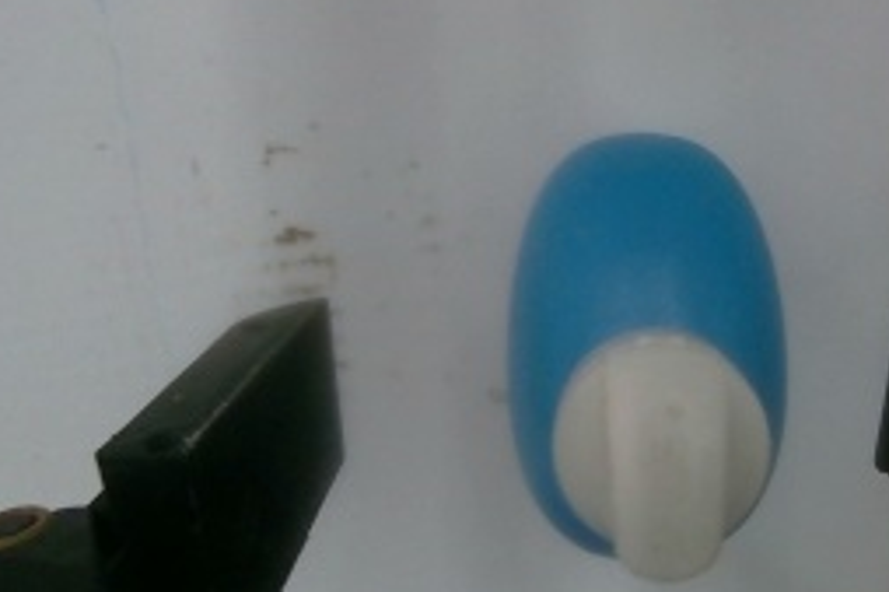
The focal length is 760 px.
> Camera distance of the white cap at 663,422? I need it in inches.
That's 4 inches.
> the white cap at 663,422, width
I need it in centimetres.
Close to 3 centimetres.
